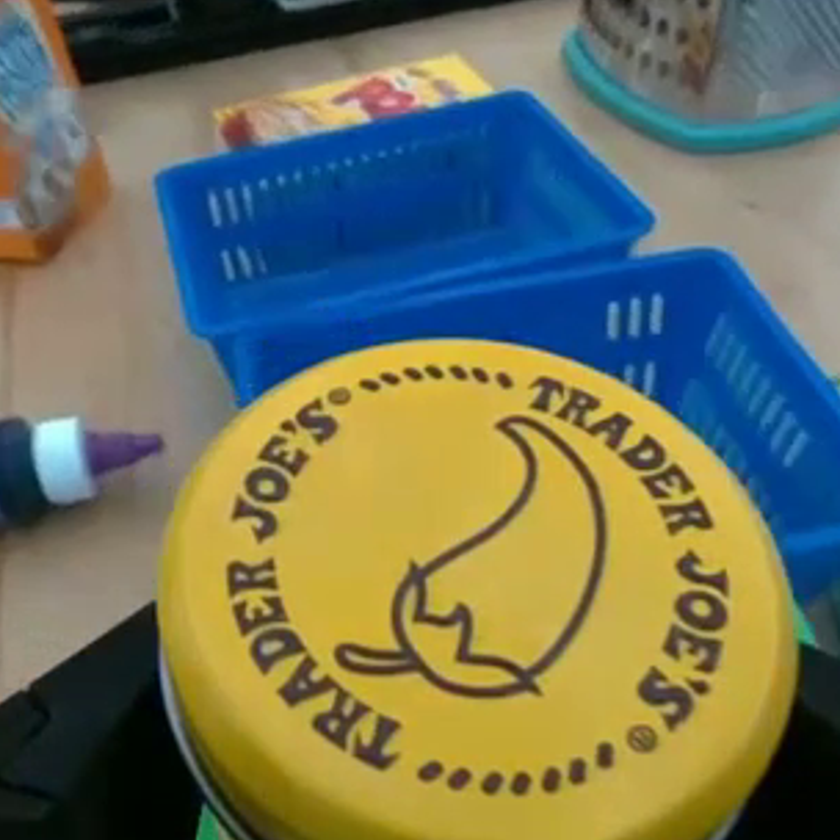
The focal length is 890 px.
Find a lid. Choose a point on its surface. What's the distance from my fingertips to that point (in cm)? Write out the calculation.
Where the fingertips would meet: at (421, 612), depth ≈ 10.9 cm
Lid: at (479, 617), depth ≈ 6.2 cm
Forward = object depth - fingertip depth = 6.2 - 10.9 = -4.7 cm
Right of the fingertips ≈ 0.0 cm
Down from the fingertips ≈ -0.7 cm
Distance = sqrt(forward^2 + right^2 + down^2) = sqrt((-4.7)^2 + 0.0^2 + (-0.7)^2) = 4.8 cm
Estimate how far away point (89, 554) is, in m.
0.29
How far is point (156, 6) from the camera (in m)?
0.56
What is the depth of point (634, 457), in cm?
7.0
